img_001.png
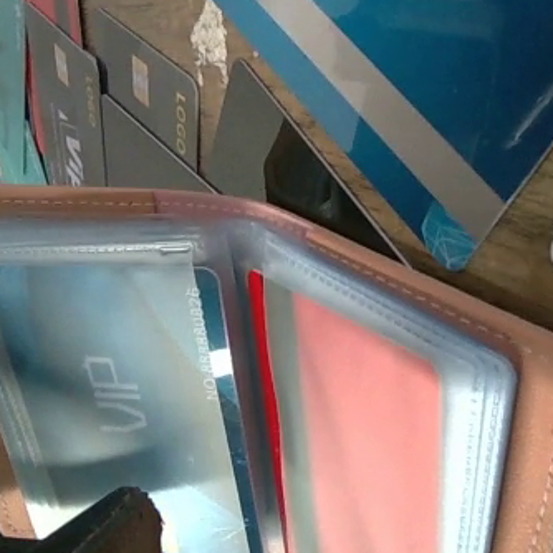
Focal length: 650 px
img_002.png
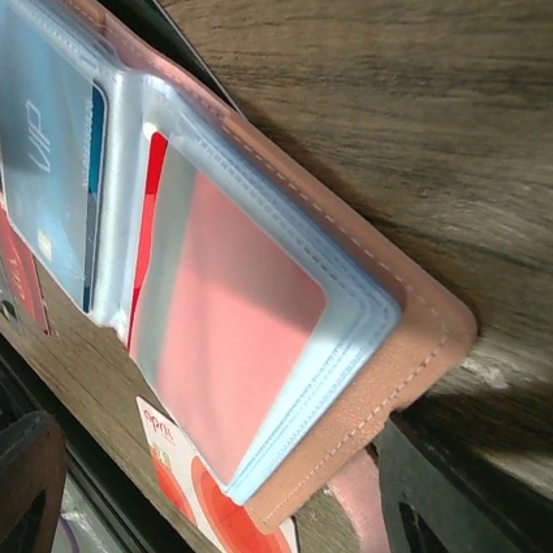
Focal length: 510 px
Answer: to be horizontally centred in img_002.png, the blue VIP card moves right.
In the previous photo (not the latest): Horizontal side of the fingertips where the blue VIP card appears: left
